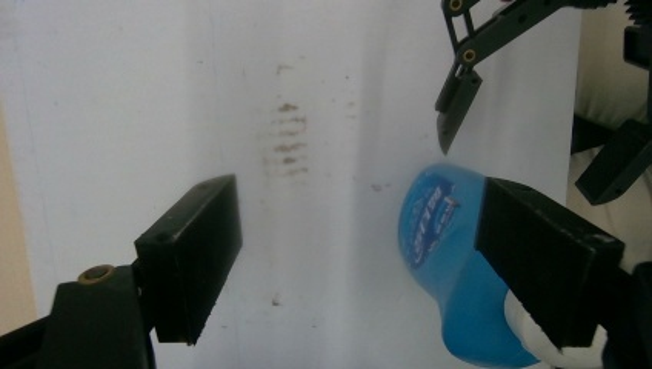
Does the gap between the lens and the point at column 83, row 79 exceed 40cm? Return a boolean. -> false
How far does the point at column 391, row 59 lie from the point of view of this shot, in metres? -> It's roughly 0.275m from the lens.
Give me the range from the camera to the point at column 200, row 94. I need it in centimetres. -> Looks like 28.9cm.
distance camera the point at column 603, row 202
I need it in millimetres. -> Approximately 172mm.
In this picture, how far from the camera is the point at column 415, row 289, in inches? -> Close to 12.0in.
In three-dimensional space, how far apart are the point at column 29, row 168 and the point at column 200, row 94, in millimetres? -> Straight line: 179mm.
